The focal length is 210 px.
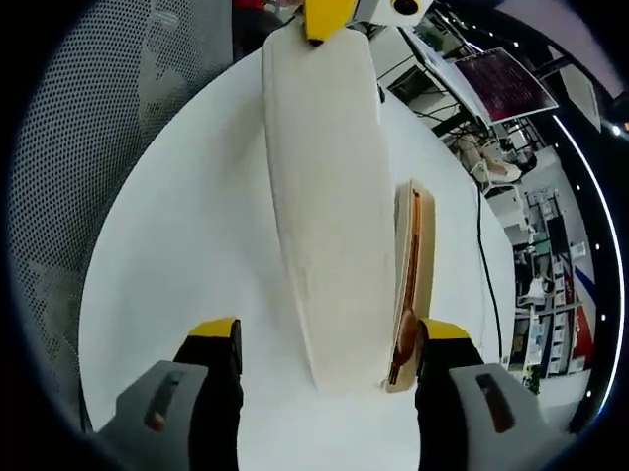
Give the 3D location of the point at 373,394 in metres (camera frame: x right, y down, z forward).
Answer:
(0.056, 0.158, 0.157)

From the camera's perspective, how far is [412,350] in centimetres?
16.6

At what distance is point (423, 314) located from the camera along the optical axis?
0.604 ft

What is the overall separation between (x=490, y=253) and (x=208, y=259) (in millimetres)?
608

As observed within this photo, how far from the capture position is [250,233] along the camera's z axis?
0.146 metres

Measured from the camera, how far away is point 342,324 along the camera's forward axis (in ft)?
0.352

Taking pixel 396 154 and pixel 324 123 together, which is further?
pixel 396 154

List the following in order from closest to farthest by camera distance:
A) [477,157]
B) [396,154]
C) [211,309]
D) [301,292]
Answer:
[301,292]
[211,309]
[396,154]
[477,157]

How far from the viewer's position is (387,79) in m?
1.409

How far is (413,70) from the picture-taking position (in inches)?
60.09

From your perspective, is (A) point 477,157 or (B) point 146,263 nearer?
(B) point 146,263

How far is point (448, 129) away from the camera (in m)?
0.549

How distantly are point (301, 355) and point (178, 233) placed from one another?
4.88 inches

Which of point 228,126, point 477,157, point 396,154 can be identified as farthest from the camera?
point 477,157

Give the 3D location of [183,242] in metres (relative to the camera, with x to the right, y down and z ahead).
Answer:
(-0.088, 0.006, 0.121)

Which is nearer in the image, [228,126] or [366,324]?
[366,324]

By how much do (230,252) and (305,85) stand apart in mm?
112

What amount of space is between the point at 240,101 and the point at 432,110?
2088 mm

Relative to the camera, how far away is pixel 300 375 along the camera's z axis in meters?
0.134

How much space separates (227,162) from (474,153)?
7.136 ft

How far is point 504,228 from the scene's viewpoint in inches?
103.08

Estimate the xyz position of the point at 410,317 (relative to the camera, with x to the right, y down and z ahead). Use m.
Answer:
(0.094, 0.081, 0.180)

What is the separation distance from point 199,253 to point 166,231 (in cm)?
2.9
